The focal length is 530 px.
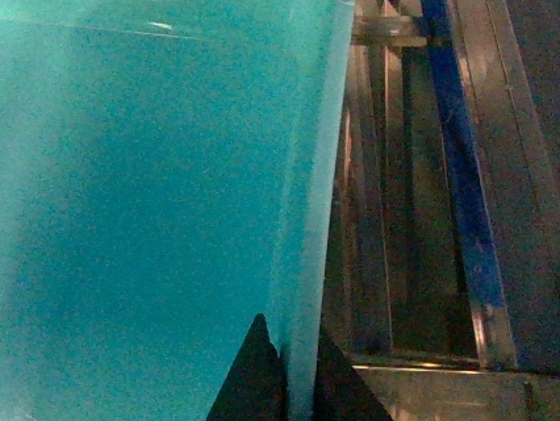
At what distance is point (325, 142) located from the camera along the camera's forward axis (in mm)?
85

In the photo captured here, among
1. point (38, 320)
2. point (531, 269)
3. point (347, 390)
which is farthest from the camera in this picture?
point (531, 269)

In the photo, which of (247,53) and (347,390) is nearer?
(347,390)

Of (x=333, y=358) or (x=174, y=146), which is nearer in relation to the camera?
(x=333, y=358)

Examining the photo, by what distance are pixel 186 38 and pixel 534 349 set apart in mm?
201

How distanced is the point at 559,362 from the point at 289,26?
7.28 inches

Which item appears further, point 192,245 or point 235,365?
point 192,245

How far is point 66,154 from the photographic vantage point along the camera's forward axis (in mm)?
192

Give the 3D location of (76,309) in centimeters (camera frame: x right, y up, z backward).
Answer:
(-6.9, -3.3, -17.3)

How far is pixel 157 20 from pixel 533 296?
0.21 m

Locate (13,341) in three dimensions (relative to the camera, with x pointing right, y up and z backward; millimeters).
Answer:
(-89, -44, -170)

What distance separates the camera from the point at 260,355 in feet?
0.28

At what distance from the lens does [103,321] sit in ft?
0.56

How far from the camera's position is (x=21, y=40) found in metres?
0.20

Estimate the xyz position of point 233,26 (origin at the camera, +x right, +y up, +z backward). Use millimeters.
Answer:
(-18, 70, -200)

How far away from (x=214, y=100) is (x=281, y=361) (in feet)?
0.45

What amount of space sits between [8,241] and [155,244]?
0.05 meters

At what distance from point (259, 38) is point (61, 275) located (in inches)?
4.46

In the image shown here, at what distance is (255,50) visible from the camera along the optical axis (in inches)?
7.97

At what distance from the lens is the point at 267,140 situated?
0.636ft

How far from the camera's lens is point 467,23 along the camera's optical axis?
0.35 metres

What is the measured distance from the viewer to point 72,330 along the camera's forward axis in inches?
6.72

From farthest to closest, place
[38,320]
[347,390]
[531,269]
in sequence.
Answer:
[531,269] → [38,320] → [347,390]
